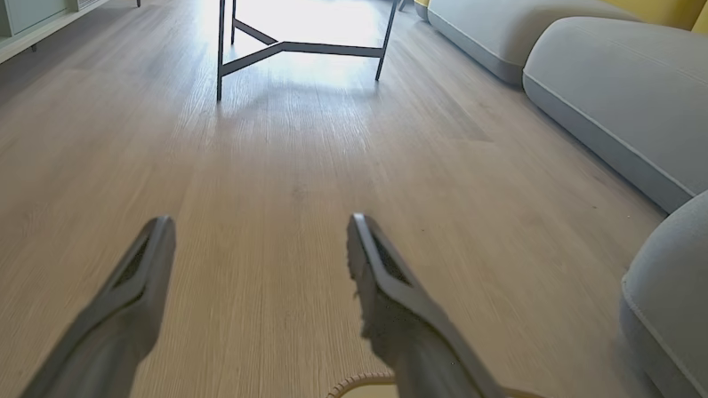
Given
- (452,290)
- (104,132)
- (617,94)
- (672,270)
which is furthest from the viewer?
(617,94)

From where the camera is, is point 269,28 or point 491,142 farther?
point 269,28

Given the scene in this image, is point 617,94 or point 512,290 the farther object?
point 617,94

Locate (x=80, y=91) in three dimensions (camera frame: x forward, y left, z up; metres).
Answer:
(1.277, 0.893, 0.354)

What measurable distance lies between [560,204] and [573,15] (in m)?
0.96

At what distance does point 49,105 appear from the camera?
116.6 cm

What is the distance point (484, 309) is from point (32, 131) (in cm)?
117.6

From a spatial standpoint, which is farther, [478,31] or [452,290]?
[478,31]

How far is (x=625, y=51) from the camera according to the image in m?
1.32

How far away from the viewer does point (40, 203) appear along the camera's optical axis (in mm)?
822

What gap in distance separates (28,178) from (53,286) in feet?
1.22

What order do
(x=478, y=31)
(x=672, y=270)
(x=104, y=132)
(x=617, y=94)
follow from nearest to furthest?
(x=672, y=270)
(x=104, y=132)
(x=617, y=94)
(x=478, y=31)

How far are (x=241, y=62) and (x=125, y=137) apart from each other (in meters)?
0.48

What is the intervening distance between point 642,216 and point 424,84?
34.57 inches

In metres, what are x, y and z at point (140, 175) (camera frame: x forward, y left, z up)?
(0.970, 0.510, 0.055)

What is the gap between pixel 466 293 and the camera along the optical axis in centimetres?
86.0

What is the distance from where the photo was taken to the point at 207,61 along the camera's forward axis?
1.65 m

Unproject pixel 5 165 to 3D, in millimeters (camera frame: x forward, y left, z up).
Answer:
(901, 826, 76)

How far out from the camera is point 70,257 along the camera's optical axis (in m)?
0.73

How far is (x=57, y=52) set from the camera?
1510mm

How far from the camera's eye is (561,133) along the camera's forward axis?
158.8cm

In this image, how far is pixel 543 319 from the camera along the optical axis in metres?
0.85

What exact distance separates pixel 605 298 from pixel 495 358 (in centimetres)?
31.6
